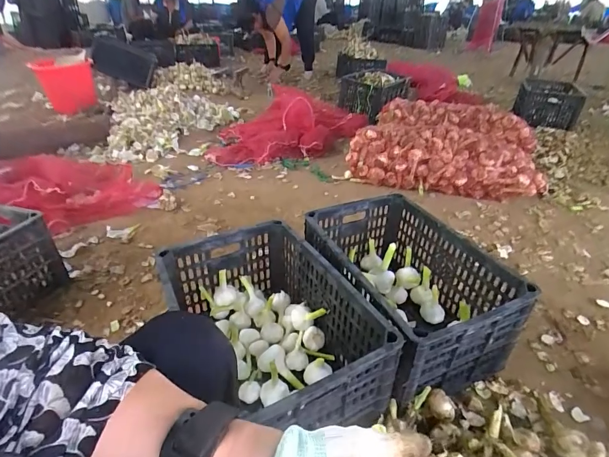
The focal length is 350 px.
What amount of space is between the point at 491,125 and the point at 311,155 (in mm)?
813

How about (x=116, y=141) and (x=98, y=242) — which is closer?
(x=98, y=242)

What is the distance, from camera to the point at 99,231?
1.206m

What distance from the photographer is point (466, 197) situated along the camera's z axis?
4.592 ft

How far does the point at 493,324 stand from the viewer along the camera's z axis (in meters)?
0.635

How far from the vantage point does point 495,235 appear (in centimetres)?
122.4

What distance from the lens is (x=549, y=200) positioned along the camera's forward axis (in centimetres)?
137.3

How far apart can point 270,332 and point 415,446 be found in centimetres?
56.0

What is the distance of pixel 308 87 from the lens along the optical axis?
108.06 inches

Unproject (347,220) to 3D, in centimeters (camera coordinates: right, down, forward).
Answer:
(11.4, -2.1, 93.7)

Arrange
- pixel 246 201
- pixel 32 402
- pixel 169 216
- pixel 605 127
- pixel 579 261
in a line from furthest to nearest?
1. pixel 605 127
2. pixel 246 201
3. pixel 169 216
4. pixel 579 261
5. pixel 32 402

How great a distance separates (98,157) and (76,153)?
15.8cm

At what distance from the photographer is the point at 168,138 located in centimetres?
171.5

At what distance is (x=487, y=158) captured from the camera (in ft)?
4.213

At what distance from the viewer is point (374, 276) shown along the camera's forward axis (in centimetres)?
91.0

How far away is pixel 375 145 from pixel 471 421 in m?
0.993

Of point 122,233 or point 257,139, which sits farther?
point 257,139

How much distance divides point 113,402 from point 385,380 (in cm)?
44.7

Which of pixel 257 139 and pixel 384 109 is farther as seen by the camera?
pixel 384 109

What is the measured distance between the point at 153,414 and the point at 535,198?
152.5cm

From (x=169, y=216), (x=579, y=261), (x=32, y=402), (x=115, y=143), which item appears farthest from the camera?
(x=115, y=143)

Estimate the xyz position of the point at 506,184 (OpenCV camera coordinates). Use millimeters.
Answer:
(740, -163, 1299)

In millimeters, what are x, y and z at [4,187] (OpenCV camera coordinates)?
(-967, -131, 1145)
